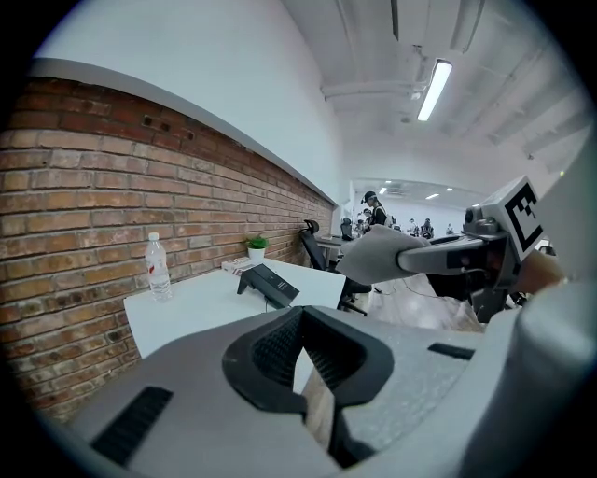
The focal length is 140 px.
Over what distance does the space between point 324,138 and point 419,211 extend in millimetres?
4914

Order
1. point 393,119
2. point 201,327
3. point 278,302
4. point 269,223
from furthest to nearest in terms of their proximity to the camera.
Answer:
point 393,119 > point 269,223 > point 278,302 > point 201,327

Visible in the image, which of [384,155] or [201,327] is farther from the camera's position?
[384,155]

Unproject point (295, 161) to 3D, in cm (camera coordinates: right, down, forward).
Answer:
(-3.3, -59.3, 101.7)

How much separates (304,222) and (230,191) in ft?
3.588

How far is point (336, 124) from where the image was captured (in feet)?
6.922

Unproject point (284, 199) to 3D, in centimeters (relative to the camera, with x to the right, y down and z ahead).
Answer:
(-13.5, -34.3, 121.0)

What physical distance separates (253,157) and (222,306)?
0.843 metres

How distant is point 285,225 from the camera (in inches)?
51.36

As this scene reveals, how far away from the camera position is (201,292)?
45.3 centimetres

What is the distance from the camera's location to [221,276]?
0.615 metres

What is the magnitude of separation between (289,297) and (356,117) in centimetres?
329.8

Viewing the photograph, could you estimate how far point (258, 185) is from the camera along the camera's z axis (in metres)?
0.897

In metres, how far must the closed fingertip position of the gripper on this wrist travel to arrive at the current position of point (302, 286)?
0.523

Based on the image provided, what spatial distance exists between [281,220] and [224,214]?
0.583 metres

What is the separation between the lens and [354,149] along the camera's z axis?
2.782 meters

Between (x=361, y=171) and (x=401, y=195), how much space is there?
297.9cm

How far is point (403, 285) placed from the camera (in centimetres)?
236.1

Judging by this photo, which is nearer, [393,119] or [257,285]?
[257,285]

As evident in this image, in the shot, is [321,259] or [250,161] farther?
[321,259]

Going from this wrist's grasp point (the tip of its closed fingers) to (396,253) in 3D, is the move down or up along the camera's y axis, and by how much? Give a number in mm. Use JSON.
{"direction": "up", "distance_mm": 34}

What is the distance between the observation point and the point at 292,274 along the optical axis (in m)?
0.723

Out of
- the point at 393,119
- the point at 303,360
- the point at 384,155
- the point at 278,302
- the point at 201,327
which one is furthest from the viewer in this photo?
the point at 384,155

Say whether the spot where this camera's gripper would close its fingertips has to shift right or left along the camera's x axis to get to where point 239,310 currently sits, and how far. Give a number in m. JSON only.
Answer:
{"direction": "left", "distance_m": 0.199}

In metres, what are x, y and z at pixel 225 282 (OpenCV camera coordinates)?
(-0.326, 0.195, 0.564)

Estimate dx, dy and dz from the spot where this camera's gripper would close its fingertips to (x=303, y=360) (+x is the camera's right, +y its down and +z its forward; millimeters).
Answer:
(1, 218, 144)

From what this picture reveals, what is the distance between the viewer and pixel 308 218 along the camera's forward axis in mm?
1798
